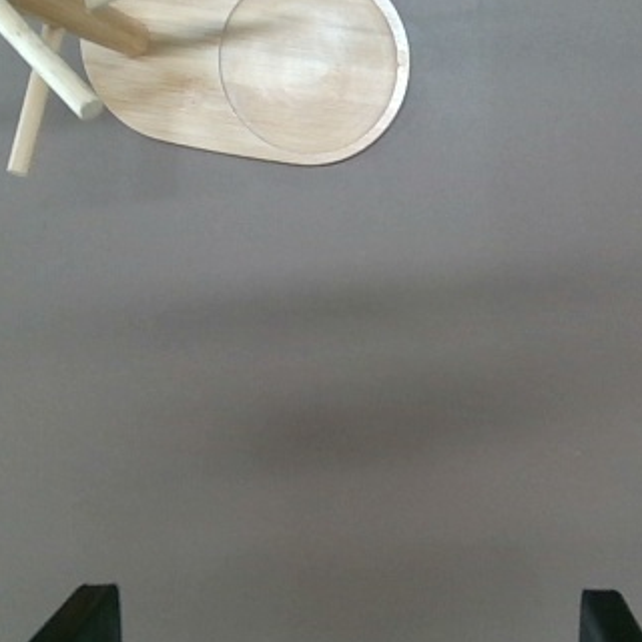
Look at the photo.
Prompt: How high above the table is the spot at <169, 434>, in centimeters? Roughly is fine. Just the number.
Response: 0

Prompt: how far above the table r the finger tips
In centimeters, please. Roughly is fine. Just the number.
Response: 40

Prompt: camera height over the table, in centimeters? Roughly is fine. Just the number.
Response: 55

